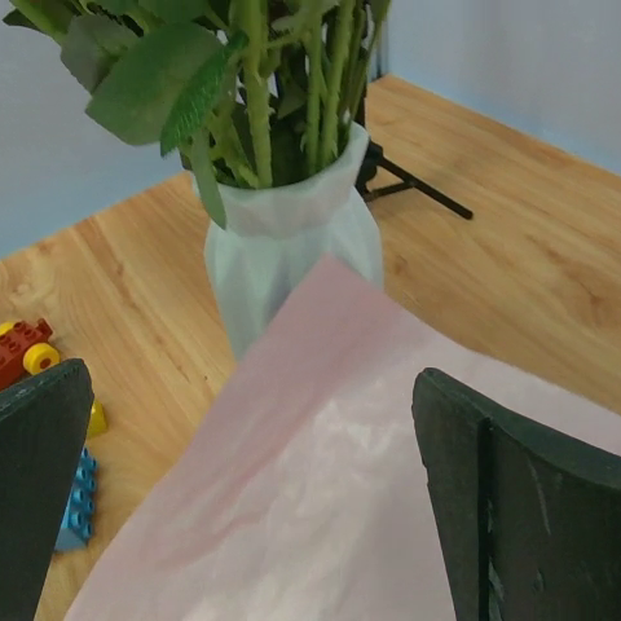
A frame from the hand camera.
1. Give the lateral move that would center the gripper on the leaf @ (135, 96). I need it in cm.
Roughly 2.5 cm left.
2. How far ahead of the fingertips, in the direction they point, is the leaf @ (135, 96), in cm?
About 3.4 cm along the axis.
